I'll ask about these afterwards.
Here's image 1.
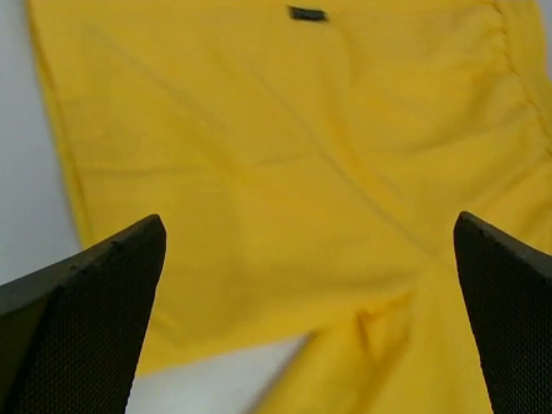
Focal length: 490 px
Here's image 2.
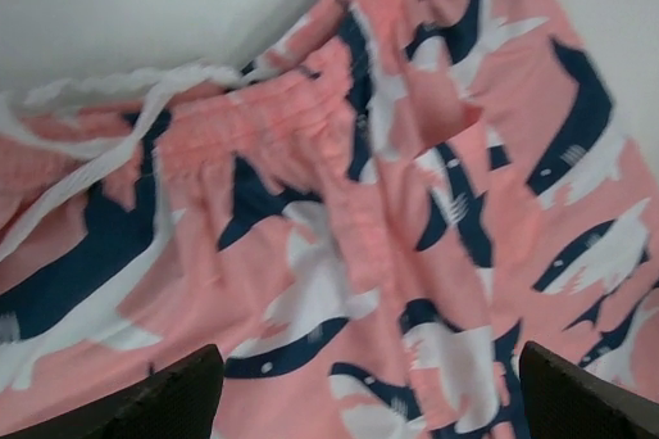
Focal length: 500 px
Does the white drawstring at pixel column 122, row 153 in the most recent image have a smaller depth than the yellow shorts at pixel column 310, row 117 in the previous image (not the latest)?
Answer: Yep
